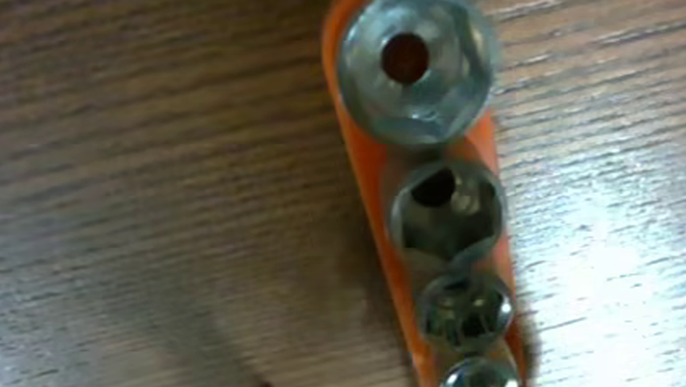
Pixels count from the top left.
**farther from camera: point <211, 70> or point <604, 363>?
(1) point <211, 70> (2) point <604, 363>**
2

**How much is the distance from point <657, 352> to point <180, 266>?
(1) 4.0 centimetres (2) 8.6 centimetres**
2

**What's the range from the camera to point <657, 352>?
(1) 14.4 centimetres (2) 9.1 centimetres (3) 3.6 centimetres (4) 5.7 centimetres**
2

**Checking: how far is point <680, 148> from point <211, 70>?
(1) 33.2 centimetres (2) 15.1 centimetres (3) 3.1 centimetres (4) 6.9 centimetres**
4

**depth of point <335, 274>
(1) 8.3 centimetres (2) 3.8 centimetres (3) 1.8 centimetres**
1

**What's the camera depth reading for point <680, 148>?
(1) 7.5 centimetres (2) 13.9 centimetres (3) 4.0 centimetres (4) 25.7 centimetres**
1

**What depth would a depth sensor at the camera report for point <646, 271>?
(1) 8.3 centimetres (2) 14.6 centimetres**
1

